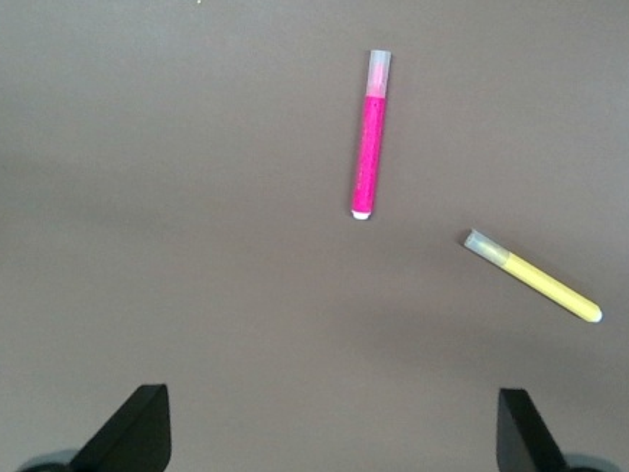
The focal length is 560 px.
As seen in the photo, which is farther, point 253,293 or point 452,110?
point 253,293

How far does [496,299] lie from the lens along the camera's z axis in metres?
0.466

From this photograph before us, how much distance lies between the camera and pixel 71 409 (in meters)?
0.528

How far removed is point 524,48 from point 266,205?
0.242 metres

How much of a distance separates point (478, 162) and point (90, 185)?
1.039ft

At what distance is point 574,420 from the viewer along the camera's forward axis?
1.599 ft

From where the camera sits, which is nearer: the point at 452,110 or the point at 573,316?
the point at 452,110

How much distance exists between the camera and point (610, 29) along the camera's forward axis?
1.319 feet

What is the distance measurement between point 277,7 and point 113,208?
8.31 inches

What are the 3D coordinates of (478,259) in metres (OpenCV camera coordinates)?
(0.137, 0.019, 0.459)

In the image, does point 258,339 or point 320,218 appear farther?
point 258,339

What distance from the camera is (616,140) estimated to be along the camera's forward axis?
423 mm

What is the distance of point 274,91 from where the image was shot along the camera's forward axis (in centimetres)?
44.1

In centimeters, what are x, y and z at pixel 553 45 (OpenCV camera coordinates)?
(18.6, -14.9, 41.0)

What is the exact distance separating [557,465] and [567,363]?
405 mm

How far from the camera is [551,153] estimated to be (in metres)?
0.431

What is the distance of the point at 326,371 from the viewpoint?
1.632ft

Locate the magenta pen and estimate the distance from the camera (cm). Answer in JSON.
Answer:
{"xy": [370, 136], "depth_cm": 43.3}
